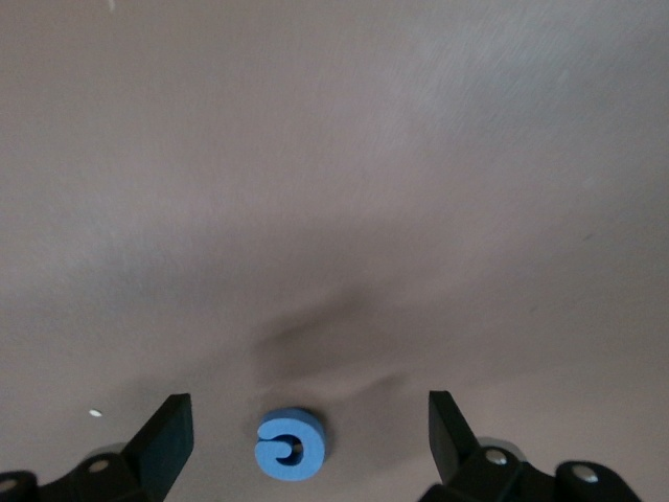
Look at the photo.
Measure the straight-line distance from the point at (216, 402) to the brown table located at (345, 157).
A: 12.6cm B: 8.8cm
A
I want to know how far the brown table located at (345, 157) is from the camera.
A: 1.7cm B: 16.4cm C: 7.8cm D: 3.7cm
B
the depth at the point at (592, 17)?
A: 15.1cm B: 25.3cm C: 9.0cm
A
